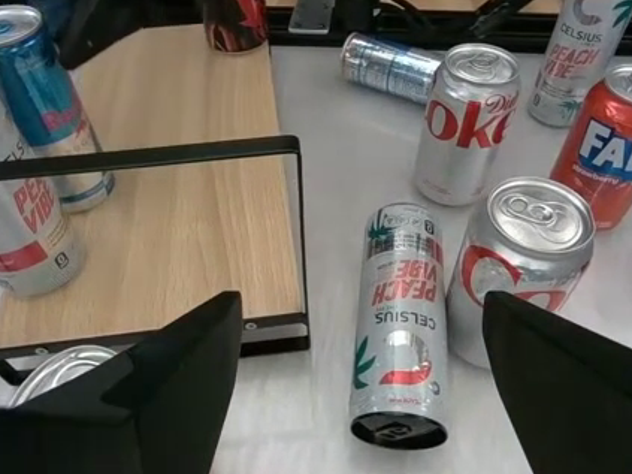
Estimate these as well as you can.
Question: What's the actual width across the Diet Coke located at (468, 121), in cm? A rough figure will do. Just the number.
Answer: 6

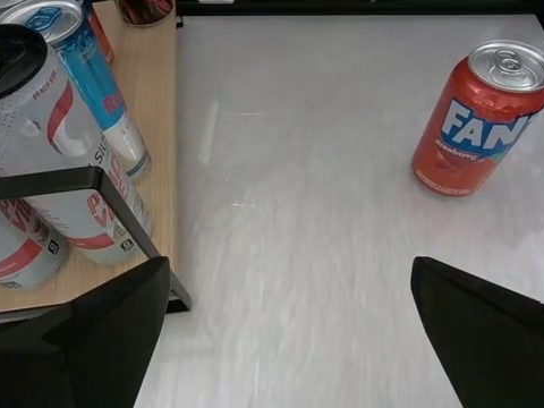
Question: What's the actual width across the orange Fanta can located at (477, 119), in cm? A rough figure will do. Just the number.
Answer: 6

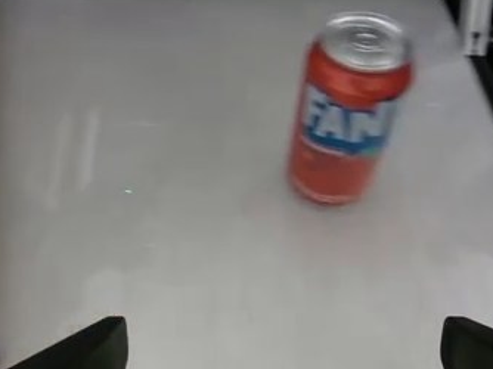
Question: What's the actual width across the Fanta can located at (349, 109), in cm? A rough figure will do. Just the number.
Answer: 6

